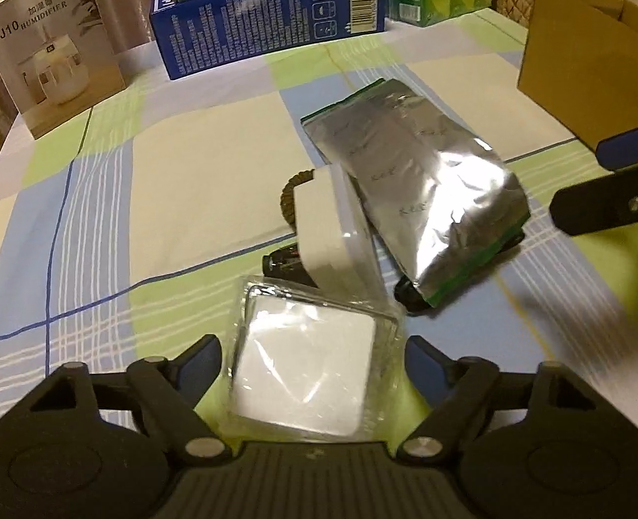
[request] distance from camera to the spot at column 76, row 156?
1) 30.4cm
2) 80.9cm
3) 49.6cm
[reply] 1)
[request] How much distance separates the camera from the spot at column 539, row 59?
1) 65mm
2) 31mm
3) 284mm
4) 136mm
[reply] 3)
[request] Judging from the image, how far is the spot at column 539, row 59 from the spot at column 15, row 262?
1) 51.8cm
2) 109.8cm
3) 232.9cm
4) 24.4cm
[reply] 1)
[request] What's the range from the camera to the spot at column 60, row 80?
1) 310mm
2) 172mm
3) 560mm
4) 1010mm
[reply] 1)
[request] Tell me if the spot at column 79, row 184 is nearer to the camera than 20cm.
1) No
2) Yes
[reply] 1)
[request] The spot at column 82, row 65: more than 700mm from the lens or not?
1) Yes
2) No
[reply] 2)
